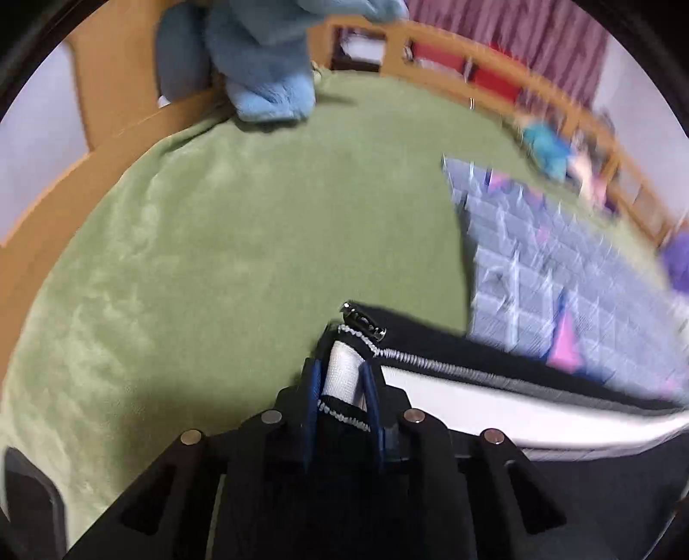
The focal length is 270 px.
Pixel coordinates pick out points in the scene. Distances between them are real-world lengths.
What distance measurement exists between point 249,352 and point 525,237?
27.4 cm

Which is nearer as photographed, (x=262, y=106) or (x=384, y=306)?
(x=384, y=306)

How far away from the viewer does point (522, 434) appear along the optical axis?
11.0cm

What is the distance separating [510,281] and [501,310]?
0.03 metres

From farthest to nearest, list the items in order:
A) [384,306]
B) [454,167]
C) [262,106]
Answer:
[454,167] → [262,106] → [384,306]

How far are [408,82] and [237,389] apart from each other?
3.012 feet

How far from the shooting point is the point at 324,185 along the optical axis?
0.765 ft

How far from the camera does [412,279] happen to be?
7.26 inches

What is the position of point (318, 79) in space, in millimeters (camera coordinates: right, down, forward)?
(-61, -603, 539)

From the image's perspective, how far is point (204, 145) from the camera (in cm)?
24.8

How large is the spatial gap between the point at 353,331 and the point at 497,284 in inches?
5.15

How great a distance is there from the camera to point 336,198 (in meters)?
0.23

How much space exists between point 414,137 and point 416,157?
0.09 meters

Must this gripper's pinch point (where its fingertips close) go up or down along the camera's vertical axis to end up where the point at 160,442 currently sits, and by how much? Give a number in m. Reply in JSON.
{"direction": "down", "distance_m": 0.036}

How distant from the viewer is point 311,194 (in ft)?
0.73

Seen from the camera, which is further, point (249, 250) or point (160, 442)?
point (249, 250)

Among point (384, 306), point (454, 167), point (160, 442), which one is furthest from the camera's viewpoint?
point (454, 167)

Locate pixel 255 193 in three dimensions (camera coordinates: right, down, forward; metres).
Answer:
(-0.074, -0.093, 0.211)

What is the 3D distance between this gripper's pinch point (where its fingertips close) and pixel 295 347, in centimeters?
2.8

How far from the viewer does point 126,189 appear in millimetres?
184

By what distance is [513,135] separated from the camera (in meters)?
0.54

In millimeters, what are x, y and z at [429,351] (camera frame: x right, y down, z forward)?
(44, 25, 124)

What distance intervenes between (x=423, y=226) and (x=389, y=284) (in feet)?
0.27

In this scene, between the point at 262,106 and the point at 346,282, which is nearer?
the point at 346,282

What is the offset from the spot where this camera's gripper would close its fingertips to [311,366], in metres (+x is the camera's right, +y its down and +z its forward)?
(-0.011, -0.008, -0.026)

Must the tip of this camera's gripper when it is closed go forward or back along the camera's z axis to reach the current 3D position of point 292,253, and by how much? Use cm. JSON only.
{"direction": "forward", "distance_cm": 4.9}

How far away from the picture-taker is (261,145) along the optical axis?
0.872 ft
